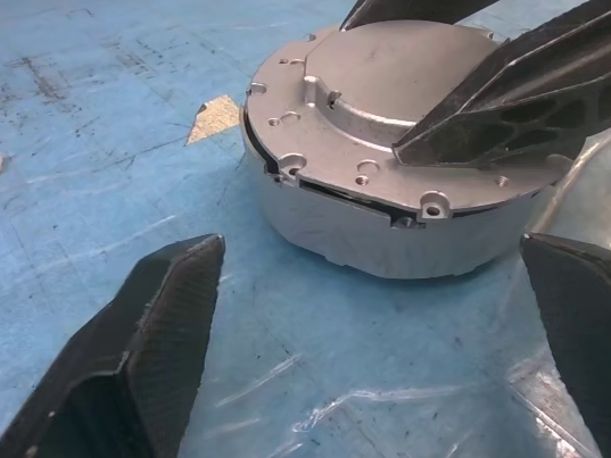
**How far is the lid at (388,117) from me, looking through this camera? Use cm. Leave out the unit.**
10.4

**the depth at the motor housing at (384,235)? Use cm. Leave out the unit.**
10.5

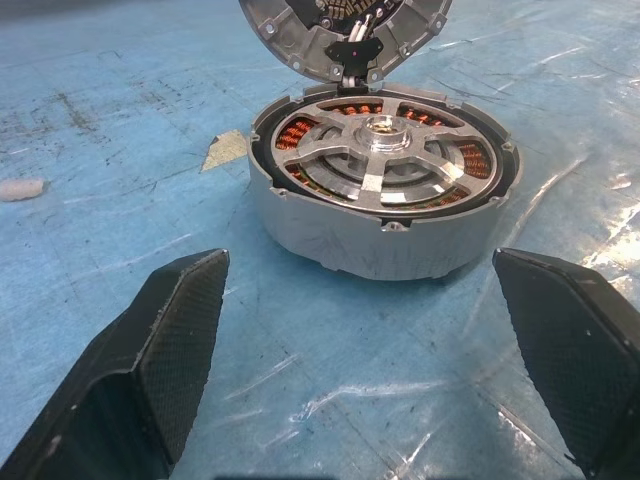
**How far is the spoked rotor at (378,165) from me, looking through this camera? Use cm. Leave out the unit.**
12.7

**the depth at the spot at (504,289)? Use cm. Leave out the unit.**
10.0

